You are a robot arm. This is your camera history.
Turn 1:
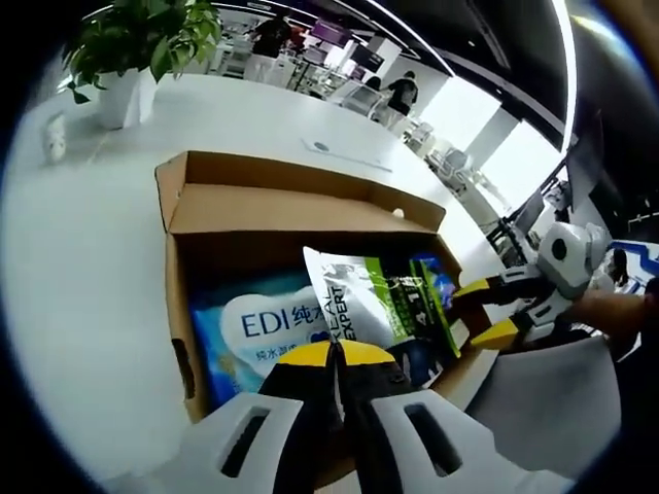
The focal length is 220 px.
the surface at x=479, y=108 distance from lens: 362cm
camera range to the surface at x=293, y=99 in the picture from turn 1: 71cm
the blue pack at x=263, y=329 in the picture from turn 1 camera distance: 15cm
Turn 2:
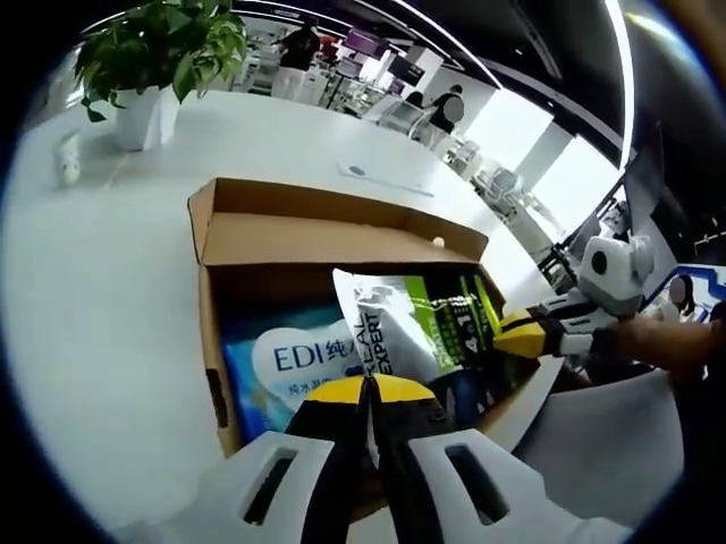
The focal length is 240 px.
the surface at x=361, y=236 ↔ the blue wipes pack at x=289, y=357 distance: 15cm
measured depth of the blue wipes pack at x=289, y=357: 16cm
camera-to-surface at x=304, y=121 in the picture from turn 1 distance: 56cm
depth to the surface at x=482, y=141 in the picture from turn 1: 377cm
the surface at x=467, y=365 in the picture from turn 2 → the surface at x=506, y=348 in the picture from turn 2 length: 4cm
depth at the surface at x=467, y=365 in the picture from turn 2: 17cm
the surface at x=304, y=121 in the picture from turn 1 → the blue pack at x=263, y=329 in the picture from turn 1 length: 60cm
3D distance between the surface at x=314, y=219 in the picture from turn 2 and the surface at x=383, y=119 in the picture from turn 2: 302cm
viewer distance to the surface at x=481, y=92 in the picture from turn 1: 344cm
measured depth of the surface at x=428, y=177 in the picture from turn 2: 75cm
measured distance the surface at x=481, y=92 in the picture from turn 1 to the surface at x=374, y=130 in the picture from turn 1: 530cm
